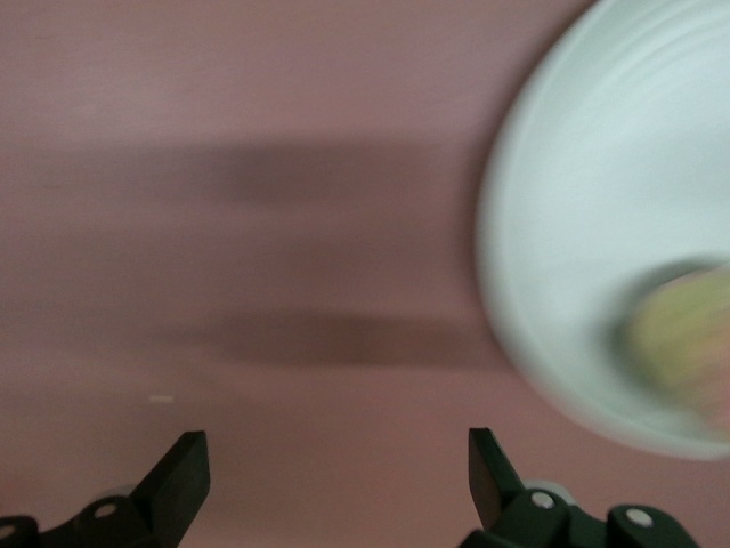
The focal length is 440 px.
Operator: Which sideways error, right or left from the camera's view, does the gripper have when the peach at x=684, y=343 is the reference?
(A) left (B) right
Robot: A
Operator: If the centre marker had to be moved to sit on the peach at x=684, y=343, should the marker go right or left?
(A) left (B) right
Robot: B
